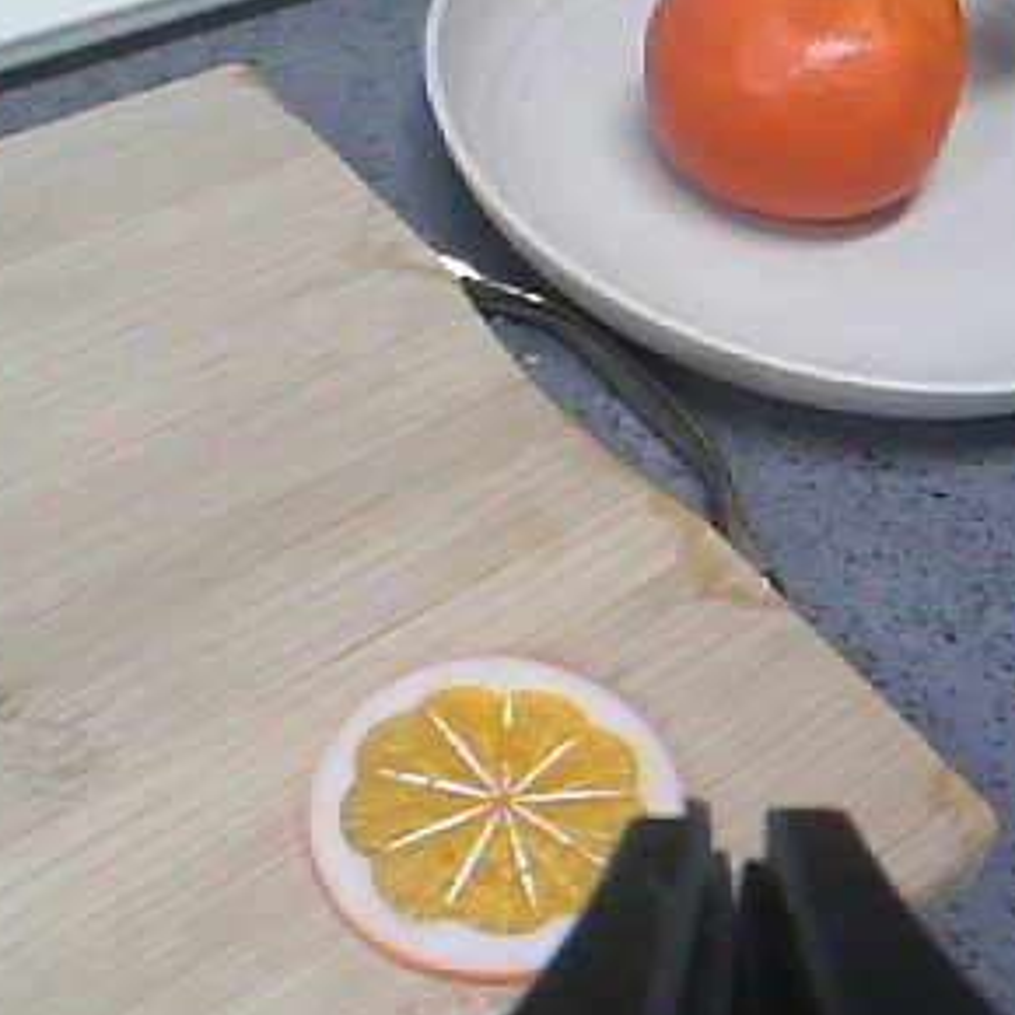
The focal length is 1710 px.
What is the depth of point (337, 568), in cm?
29.9
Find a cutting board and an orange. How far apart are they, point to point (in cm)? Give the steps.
Cutting board: pixel (68, 456), depth ~ 30.7 cm
Orange: pixel (806, 29), depth ~ 36.6 cm
Gap in the image plane ~ 16.3 cm
Depth gap = 36.6 - 30.7 = 5.9 cm
Total distance = sqrt(gap in the image plane**2 + depth gap**2) = sqrt(16.3**2 + 5.9**2) = 17.3 cm
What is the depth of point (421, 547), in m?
0.304
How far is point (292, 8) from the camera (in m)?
0.427
